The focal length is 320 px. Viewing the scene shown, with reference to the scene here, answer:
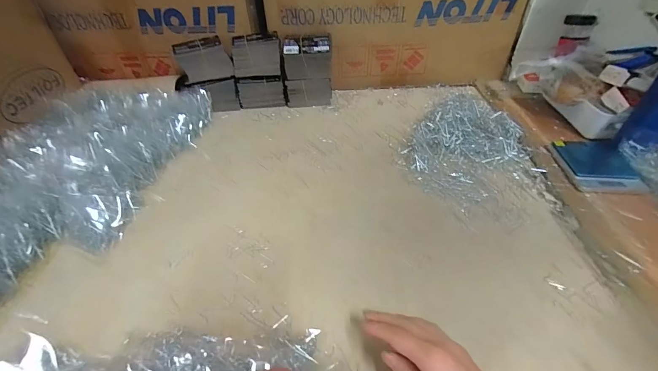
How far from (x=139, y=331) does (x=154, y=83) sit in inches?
22.36

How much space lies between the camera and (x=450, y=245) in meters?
0.445

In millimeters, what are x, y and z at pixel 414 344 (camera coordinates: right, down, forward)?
(72, 133, 266)

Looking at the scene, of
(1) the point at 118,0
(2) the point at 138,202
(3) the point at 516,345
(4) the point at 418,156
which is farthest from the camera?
(1) the point at 118,0

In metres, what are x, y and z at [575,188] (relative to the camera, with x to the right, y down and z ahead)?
(0.412, 0.005, 0.531)

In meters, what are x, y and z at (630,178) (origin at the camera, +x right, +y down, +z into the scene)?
(0.509, -0.012, 0.536)

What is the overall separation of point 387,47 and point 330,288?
58.6 cm

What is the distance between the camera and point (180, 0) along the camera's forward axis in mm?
670

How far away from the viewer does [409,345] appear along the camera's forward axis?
26.9cm

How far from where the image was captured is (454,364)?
0.819 feet

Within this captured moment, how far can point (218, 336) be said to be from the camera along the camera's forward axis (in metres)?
0.354

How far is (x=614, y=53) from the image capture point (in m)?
0.624

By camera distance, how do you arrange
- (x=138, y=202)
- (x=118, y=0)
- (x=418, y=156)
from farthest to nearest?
(x=118, y=0) > (x=418, y=156) > (x=138, y=202)

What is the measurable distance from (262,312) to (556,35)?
83.6cm

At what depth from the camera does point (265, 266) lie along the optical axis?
425mm

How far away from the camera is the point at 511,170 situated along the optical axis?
1.861 ft

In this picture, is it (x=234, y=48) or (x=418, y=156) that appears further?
(x=234, y=48)

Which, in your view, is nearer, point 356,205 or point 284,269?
point 284,269

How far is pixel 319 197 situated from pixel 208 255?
7.42 inches

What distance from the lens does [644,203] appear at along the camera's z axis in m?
0.507

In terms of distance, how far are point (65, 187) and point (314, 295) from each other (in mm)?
417

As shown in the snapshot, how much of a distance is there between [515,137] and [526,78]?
0.845 ft

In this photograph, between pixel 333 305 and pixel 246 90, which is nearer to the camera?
pixel 333 305
